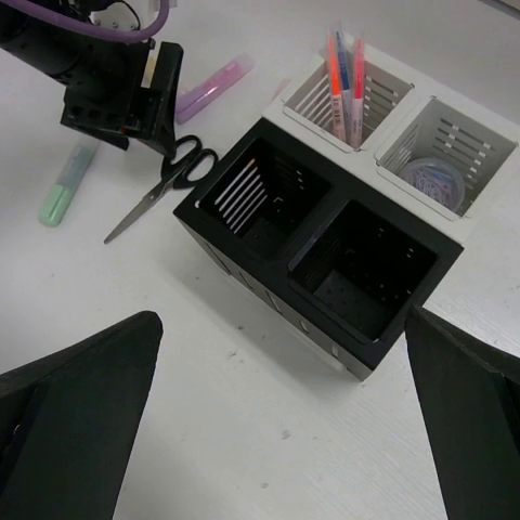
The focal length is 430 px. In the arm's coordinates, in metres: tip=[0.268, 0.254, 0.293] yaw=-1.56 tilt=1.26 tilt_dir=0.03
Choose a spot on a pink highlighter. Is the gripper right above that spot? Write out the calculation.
Pink highlighter: pixel (190, 103)
Spot straight below the gripper: (318, 391)
Gap right in the image ~ -0.137 m
Gap up in the image ~ 0.320 m
Image right, in the arm's axes = (cos(yaw), sin(yaw)) = (cos(-1.56), sin(-1.56)) = (0.011, -1.000)
Image up, in the arm's axes = (-sin(yaw), cos(yaw)) = (1.000, 0.011)
Move = gap right * image right + gap up * image up = -0.137 * (0.011, -1.000) + 0.320 * (1.000, 0.011) = (0.318, 0.141) m
New position = tip + move = (0.268, 0.254) + (0.318, 0.141) = (0.586, 0.395) m
Length of the move = sqrt(0.318**2 + 0.141**2) = 0.348 m
Lined up (within 0.02 m)? 0.348 >= 0.02, so no
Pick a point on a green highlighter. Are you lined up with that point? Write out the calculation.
Green highlighter: pixel (54, 206)
Spot straight below the gripper: (318, 391)
Gap right in the image ~ -0.285 m
Gap up in the image ~ 0.199 m
Image right, in the arm's axes = (cos(yaw), sin(yaw)) = (cos(-1.56), sin(-1.56)) = (0.011, -1.000)
Image up, in the arm's axes = (-sin(yaw), cos(yaw)) = (1.000, 0.011)
Move = gap right * image right + gap up * image up = -0.285 * (0.011, -1.000) + 0.199 * (1.000, 0.011) = (0.196, 0.287) m
New position = tip + move = (0.268, 0.254) + (0.196, 0.287) = (0.464, 0.541) m
Length of the move = sqrt(0.196**2 + 0.287**2) = 0.348 m
Lined up (within 0.02 m)? 0.348 >= 0.02, so no
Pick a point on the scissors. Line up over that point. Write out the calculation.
Scissors: pixel (176, 172)
Spot straight below the gripper: (318, 391)
Gap right in the image ~ -0.151 m
Gap up in the image ~ 0.238 m
Image right, in the arm's axes = (cos(yaw), sin(yaw)) = (cos(-1.56), sin(-1.56)) = (0.011, -1.000)
Image up, in the arm's axes = (-sin(yaw), cos(yaw)) = (1.000, 0.011)
Move = gap right * image right + gap up * image up = -0.151 * (0.011, -1.000) + 0.238 * (1.000, 0.011) = (0.236, 0.154) m
New position = tip + move = (0.268, 0.254) + (0.236, 0.154) = (0.504, 0.408) m
Length of the move = sqrt(0.236**2 + 0.154**2) = 0.282 m
Lined up before the move (within 0.02 m)? 0.282 >= 0.02, so no
